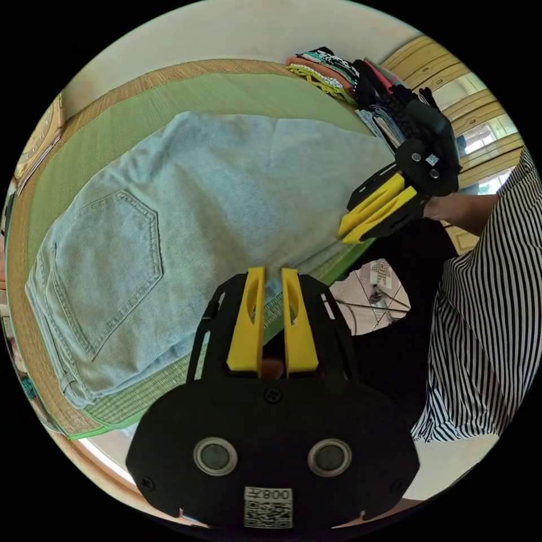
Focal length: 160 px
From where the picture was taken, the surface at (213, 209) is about 19.4 centimetres away.
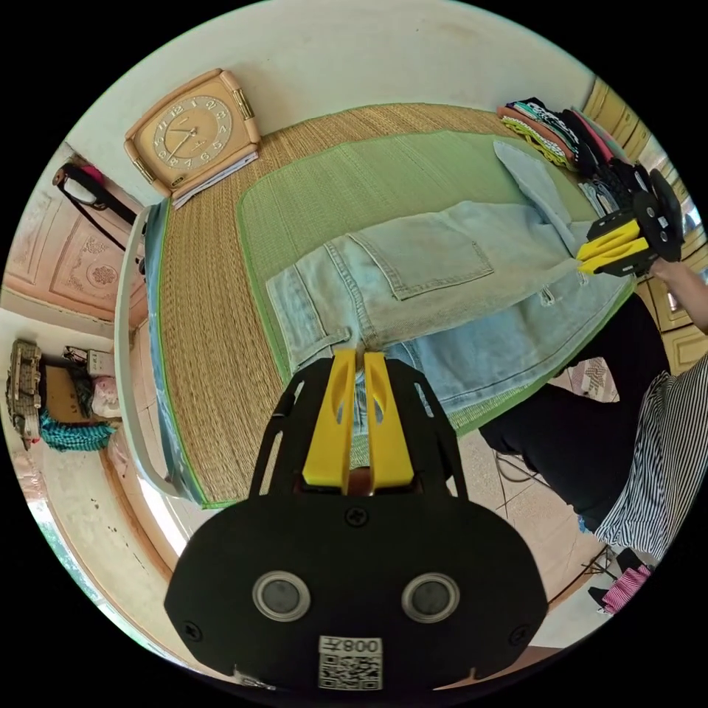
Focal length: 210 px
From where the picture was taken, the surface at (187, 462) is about 33.2 centimetres away.
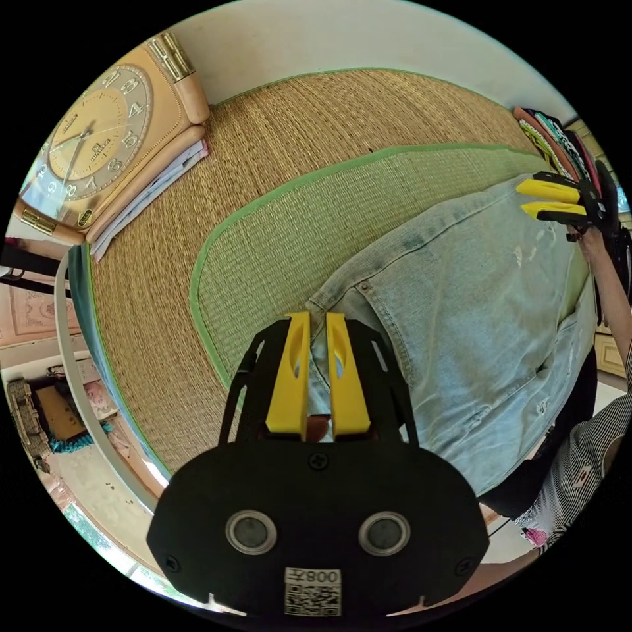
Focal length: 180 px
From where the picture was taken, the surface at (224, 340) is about 13.4 centimetres away.
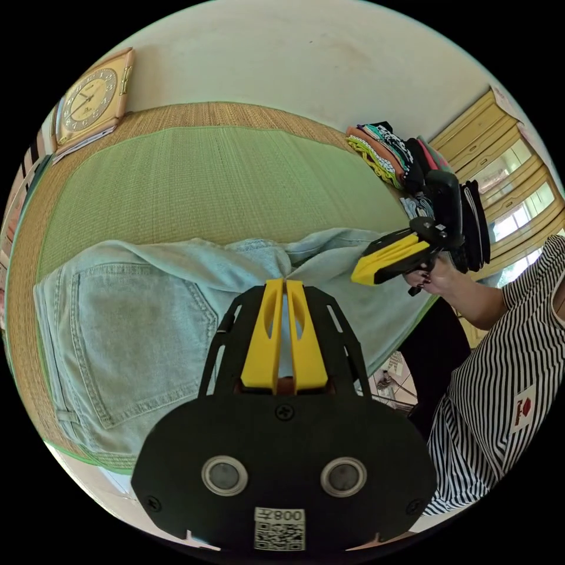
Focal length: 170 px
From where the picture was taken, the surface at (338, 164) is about 50.6 centimetres away.
